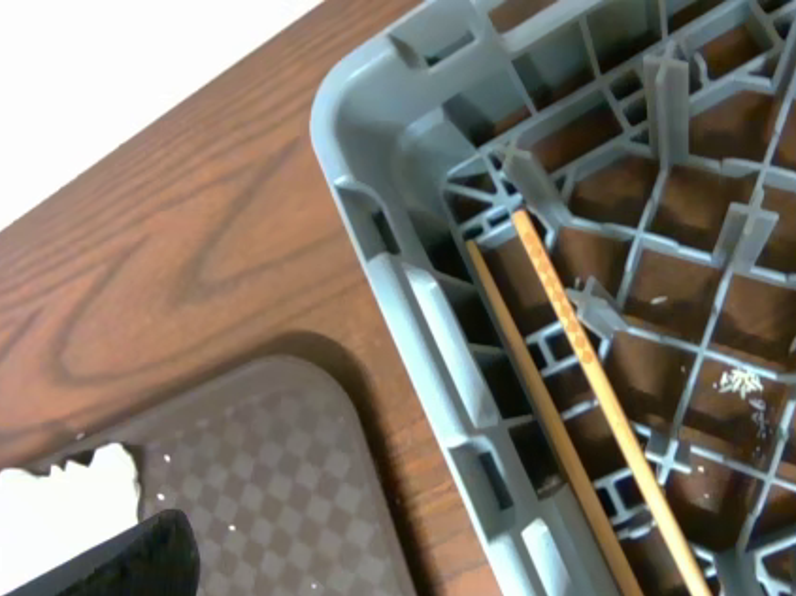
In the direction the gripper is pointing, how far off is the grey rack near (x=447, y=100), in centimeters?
18.6
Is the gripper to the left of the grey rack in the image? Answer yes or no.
no
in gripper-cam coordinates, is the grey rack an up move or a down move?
up
